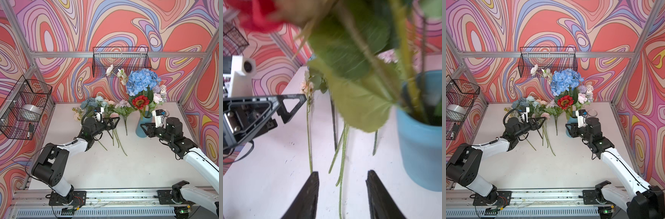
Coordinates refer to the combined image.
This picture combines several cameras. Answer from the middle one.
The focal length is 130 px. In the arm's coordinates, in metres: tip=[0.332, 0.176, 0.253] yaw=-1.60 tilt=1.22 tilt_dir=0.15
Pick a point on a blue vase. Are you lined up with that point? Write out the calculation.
Blue vase: at (438, 145)
Going straight down, the gripper lands at: (391, 204)
Gap right in the image ≈ 0.080 m
Gap up in the image ≈ 0.030 m
Image right, in the arm's axes = (cos(yaw), sin(yaw)) = (cos(-1.60), sin(-1.60)) = (-0.029, -1.000)
Image up, in the arm's axes = (-sin(yaw), cos(yaw)) = (1.000, -0.029)
Move = gap right · image right + gap up · image up = 0.080 · (-0.029, -1.000) + 0.030 · (1.000, -0.029) = (0.028, -0.081) m
New position = tip + move = (0.332, 0.176) + (0.028, -0.081) = (0.360, 0.095) m
Distance to move = √(0.028² + (-0.081)²) = 0.086 m
Lined up (within 0.02 m)? 0.086 ≥ 0.02, so no
